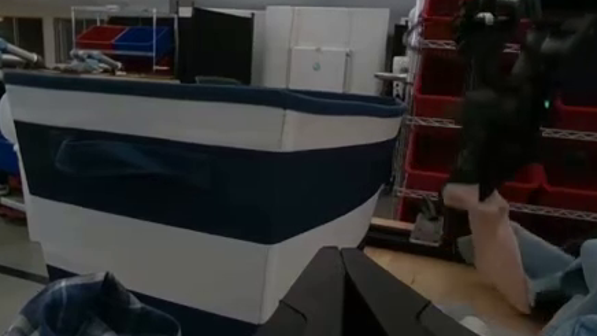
Tell the distance of the fingers tips to the plaid shirt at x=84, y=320.
1: 288 mm
2: 198 mm
3: 137 mm
4: 94 mm

3

